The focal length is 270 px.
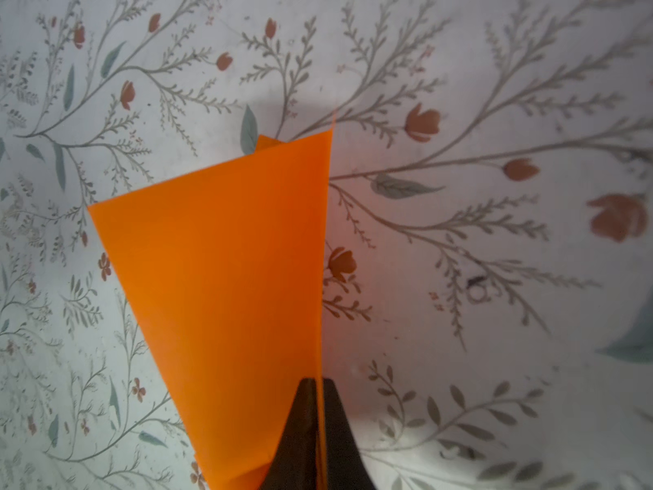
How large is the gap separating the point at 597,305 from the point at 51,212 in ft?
1.07

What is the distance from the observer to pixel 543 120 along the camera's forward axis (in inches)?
3.04

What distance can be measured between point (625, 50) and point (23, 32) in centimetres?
38.2

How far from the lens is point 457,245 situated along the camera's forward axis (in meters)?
0.09

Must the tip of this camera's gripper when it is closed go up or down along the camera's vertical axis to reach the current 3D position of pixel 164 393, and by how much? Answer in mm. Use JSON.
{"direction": "down", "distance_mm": 34}

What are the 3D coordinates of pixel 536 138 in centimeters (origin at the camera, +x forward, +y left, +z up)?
(7.8, -5.9, 2.8)

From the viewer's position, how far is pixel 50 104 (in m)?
0.20

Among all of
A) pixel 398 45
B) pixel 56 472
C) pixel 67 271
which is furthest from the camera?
pixel 56 472

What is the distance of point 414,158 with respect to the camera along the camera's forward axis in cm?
9.2

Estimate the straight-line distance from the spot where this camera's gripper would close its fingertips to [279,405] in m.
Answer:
0.03

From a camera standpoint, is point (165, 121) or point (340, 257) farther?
point (165, 121)

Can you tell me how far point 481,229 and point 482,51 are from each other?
5.0 centimetres

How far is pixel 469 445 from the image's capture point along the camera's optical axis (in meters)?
0.09

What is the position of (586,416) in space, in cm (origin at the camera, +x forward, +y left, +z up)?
(7.8, -7.1, -4.4)

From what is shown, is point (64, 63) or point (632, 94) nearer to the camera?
point (632, 94)

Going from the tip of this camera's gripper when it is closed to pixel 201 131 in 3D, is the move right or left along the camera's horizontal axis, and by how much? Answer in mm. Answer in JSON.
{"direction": "left", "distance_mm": 59}

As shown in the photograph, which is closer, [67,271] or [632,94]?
[632,94]

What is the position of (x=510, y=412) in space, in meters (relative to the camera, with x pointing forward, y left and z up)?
(0.085, -0.055, -0.047)

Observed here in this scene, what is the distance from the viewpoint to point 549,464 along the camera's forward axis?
8.2cm

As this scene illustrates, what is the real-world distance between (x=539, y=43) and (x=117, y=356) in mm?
256

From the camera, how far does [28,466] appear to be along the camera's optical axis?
0.26 meters

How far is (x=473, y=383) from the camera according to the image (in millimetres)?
89

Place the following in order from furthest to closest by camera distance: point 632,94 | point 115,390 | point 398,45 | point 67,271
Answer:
1. point 67,271
2. point 115,390
3. point 398,45
4. point 632,94

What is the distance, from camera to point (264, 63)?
0.12 m

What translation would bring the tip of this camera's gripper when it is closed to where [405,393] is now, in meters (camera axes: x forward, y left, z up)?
(0.003, -0.032, -0.001)

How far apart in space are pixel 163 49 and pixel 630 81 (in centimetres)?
19.1
